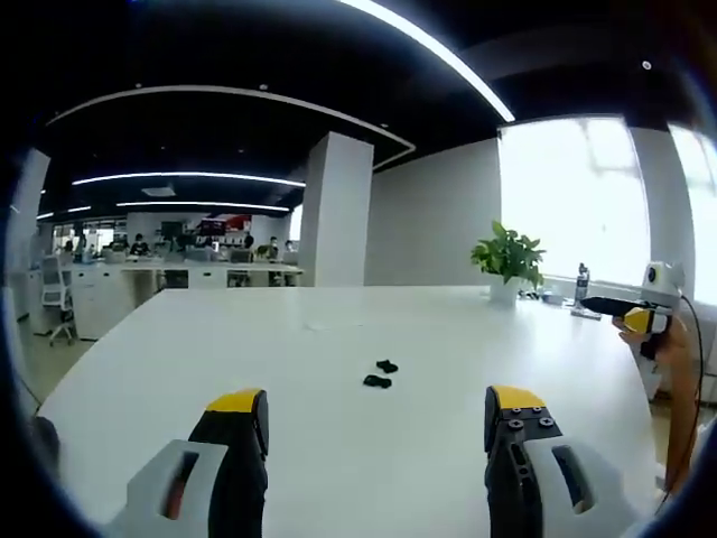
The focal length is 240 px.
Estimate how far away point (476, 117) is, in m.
2.080
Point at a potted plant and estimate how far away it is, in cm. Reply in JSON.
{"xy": [509, 257], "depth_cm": 91.1}
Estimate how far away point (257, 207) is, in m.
4.640
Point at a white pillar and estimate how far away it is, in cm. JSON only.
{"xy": [337, 193], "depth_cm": 280.2}
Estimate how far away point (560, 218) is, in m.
1.748
